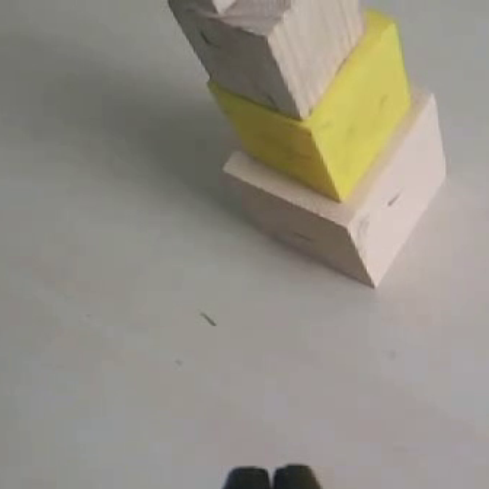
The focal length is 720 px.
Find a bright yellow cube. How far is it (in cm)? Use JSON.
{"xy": [328, 149], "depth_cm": 31.2}
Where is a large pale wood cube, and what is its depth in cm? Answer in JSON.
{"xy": [357, 236], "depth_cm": 35.9}
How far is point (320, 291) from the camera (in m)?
0.429
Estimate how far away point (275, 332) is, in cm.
43.0
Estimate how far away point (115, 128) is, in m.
0.524
